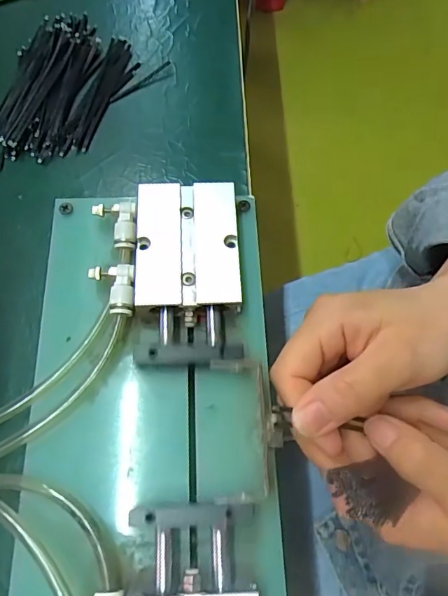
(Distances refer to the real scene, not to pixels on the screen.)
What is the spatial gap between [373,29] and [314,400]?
1.62 metres

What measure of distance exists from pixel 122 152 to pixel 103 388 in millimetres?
156

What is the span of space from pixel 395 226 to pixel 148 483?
0.28 meters

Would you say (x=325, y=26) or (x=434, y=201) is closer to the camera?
(x=434, y=201)

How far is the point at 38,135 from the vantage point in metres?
0.30

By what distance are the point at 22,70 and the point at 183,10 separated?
13.0 centimetres

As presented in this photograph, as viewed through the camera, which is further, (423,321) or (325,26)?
(325,26)

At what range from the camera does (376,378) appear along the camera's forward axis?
208mm

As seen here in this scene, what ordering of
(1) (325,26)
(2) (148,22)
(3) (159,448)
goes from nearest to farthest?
(3) (159,448) → (2) (148,22) → (1) (325,26)

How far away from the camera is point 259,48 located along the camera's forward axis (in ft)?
4.23

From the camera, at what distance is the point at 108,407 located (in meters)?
0.24

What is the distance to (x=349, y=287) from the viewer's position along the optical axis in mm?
457

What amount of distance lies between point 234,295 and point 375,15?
1.59 metres

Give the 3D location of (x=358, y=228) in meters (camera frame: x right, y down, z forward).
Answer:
(0.336, -0.174, 1.150)

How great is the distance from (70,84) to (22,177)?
0.08m

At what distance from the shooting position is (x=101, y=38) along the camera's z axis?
331 millimetres

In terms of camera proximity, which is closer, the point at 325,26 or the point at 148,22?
the point at 148,22

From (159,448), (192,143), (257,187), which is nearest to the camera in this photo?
(159,448)

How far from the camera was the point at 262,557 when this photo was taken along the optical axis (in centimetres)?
21.7

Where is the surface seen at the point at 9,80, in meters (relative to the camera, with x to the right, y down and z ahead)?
(-0.151, -0.153, 0.316)

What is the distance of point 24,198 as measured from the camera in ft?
0.95

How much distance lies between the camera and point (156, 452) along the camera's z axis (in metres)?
0.23

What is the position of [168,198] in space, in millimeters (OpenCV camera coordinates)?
(-31, -55, 254)
